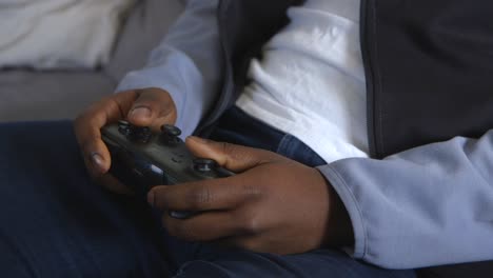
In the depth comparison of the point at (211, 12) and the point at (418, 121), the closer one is the point at (418, 121).
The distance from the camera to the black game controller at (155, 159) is 774 mm.
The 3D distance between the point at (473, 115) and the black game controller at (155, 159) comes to 283 mm.
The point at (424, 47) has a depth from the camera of 842 mm.
